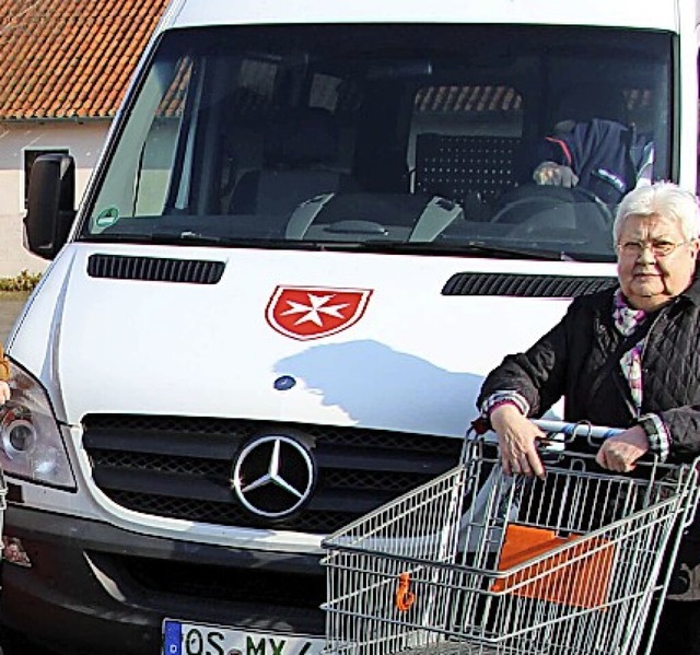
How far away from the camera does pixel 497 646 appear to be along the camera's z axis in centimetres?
548

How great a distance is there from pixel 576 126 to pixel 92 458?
7.70 ft

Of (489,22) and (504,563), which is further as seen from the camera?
(489,22)

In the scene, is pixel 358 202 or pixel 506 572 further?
pixel 358 202

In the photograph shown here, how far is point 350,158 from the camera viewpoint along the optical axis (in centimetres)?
916

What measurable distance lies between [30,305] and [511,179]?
1.81 m

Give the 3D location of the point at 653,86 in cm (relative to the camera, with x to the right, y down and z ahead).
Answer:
(110, -87, 865)

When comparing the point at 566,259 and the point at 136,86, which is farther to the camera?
the point at 136,86

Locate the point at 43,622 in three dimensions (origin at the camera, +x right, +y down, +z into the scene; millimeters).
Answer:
(-975, 938, 7603)

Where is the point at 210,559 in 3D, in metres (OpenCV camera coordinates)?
(-0.42, 0.70, 7.24)

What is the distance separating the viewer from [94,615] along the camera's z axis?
7.39 meters

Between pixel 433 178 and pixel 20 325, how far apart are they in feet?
5.50

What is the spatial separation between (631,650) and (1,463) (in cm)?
271

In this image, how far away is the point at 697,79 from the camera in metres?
8.65

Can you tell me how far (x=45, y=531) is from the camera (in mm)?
7539

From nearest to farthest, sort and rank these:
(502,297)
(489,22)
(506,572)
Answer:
(506,572) < (502,297) < (489,22)

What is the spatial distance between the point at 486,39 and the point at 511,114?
0.31 m

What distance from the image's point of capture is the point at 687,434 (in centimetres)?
611

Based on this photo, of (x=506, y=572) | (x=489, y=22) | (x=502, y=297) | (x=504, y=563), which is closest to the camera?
(x=506, y=572)

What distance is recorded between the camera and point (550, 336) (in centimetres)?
688

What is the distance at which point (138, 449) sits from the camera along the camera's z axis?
7469 millimetres

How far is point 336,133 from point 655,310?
2.93 m

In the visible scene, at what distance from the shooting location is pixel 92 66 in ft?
150
